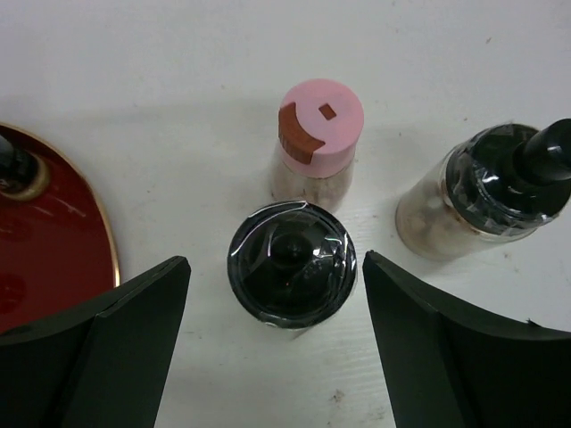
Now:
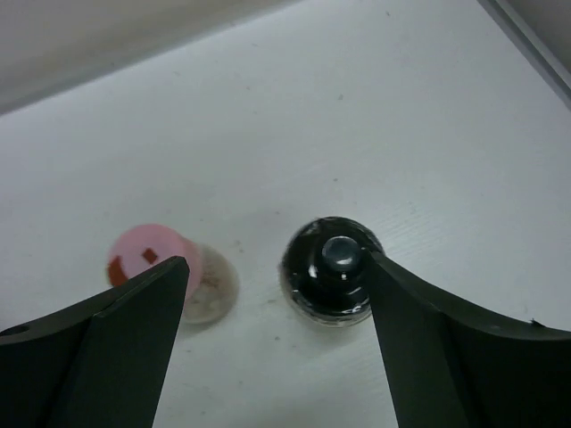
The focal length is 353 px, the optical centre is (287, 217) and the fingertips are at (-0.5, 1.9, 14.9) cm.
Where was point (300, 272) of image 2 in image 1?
[487, 168]
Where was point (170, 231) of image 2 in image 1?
[353, 94]
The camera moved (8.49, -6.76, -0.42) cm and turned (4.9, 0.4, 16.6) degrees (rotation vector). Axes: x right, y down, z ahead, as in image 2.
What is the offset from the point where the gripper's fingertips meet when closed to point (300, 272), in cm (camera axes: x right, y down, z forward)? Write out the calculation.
Match in image 1: (487, 168)
Lens distortion: small
With the camera's turn undone = (487, 168) rotated by (-4.9, -0.4, -16.6) degrees = (463, 145)
Shift in x = 463 − 300 = 163 px
Pixels from centre = 463 − 287 = 176 px
Depth = (focal length × move right − pixels from centre × move ahead) ÷ shift = (353 × 8.49 − 176 × (-0.42)) ÷ 163 = (2996.97 − (-73.92)) ÷ 163 = 3070.89 ÷ 163 = 18.8 cm
Right of the camera = (x − centre x) × depth ÷ focal length = (300 − 287) × 18.8 ÷ 353 = 0.7 cm
Down from the camera = (y − centre y) × depth ÷ focal length = (272 − 217) × 18.8 ÷ 353 = 2.9 cm
Offset = (right, down, depth) − fingertips = (0.7, 2.9, 18.8) − (-0.5, 1.9, 14.9) = (1.2, 1.0, 3.9) cm
Is that point where the fingertips would close? no
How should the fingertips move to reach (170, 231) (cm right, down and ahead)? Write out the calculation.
Match in image 1: (353, 94)
Lens distortion: small
With the camera's turn undone = (353, 94) rotated by (-4.9, -0.4, -16.6) degrees = (316, 114)
Shift in x = 316 − 170 = 146 px
Pixels from centre = 316 − 287 = 29 px
Depth = (focal length × move right − pixels from centre × move ahead) ÷ shift = (353 × 8.49 − 29 × (-0.42)) ÷ 146 = (2996.97 − (-12.18)) ÷ 146 = 3009.15 ÷ 146 = 20.6 cm
Right of the camera = (x − centre x) × depth ÷ focal length = (170 − 287) × 20.6 ÷ 353 = -6.8 cm
Down from the camera = (y − centre y) × depth ÷ focal length = (231 − 217) × 20.6 ÷ 353 = 0.8 cm
Offset = (right, down, depth) − fingertips = (-6.8, 0.8, 20.6) − (-0.5, 1.9, 14.9) = (-6.3, -1.1, 5.7) cm
Is that point where the fingertips would close? no
